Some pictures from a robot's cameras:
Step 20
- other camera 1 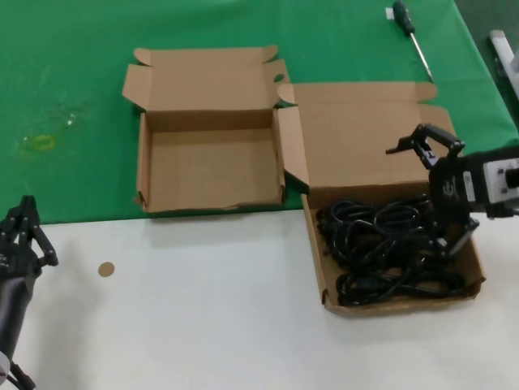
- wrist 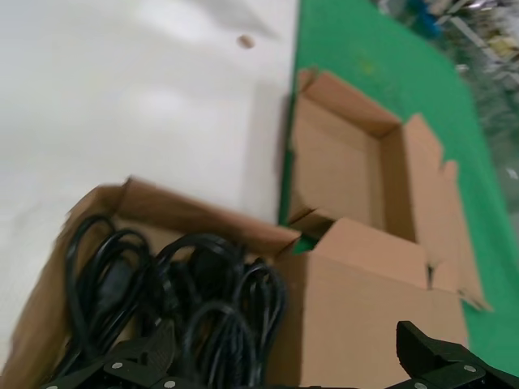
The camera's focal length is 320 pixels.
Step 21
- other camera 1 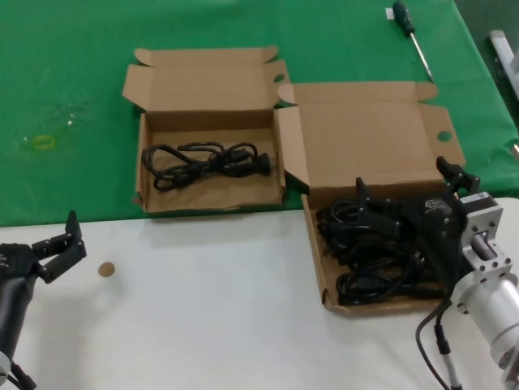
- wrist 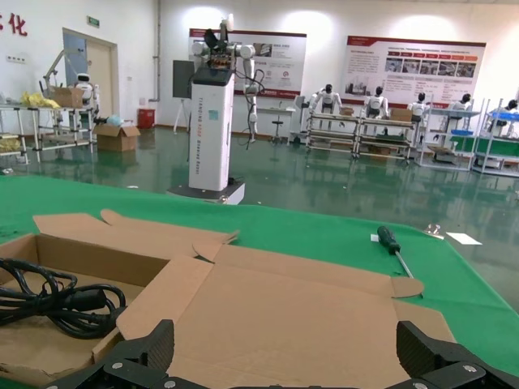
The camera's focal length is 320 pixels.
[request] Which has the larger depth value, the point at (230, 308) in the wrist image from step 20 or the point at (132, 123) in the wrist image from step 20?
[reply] point at (132, 123) in the wrist image from step 20
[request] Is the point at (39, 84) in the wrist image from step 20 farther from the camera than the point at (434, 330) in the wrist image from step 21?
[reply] no
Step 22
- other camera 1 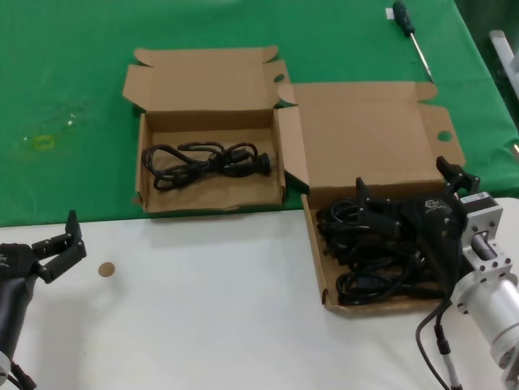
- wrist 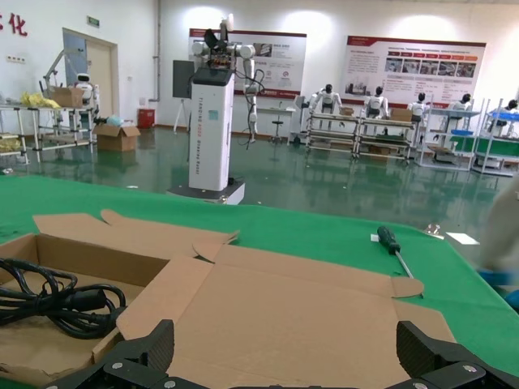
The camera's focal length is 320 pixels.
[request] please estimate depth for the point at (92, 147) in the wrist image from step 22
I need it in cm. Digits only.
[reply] 505.8
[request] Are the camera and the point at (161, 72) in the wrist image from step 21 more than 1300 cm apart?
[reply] no
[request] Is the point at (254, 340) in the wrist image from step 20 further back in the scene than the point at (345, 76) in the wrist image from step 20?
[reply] no
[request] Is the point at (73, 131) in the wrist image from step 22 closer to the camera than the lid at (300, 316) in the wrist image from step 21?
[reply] no
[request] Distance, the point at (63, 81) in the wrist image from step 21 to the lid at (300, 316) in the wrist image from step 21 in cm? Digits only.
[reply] 619.1
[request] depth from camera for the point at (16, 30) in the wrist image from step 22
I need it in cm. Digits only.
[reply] 452.2
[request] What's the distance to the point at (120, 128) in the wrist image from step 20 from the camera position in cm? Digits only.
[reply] 34.2
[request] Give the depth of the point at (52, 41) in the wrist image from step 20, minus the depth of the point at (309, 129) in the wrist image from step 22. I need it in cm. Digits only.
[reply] -589.5
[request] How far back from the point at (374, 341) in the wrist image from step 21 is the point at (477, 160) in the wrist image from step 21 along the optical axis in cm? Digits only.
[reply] 526.1
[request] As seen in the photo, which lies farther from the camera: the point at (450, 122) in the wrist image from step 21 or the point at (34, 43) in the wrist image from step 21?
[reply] point at (450, 122) in the wrist image from step 21
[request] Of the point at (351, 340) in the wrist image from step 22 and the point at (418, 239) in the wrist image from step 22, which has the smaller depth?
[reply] point at (351, 340) in the wrist image from step 22
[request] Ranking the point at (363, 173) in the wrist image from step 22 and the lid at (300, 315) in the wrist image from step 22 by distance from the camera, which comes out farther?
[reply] point at (363, 173) in the wrist image from step 22
